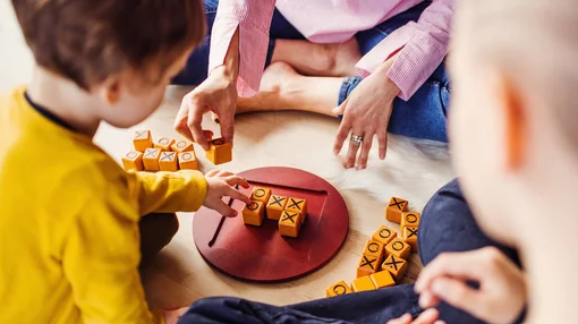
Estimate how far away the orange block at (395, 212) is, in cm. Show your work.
Endpoints: (401, 198), (392, 222)
Real span ≈ 5.1 cm
Apparent span = sqrt((401 - 392)^2 + (222 - 198)^2) = 26 px
Focal length ≈ 590 px
Depth = focal length * real span / apparent span = 590 * 5.1 / 26 = 115.7 cm
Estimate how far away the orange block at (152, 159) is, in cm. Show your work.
Endpoints: (151, 147), (151, 171)
Real span ≈ 4.8 cm
Apparent span = 171 - 147 = 24 px
Depth = focal length * real span / apparent span = 590 * 4.8 / 24 = 118.0 cm
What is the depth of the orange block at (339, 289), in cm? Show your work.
Endpoints: (325, 292), (351, 287)
Real span ≈ 4.5 cm
Apparent span = sqrt((351 - 325)^2 + (292 - 287)^2) = 26 px
Depth = focal length * real span / apparent span = 590 * 4.5 / 26 = 102.1 cm
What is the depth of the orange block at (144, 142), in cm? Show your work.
Endpoints: (143, 130), (143, 152)
Real span ≈ 4.7 cm
Apparent span = 152 - 130 = 22 px
Depth = focal length * real span / apparent span = 590 * 4.7 / 22 = 126.0 cm
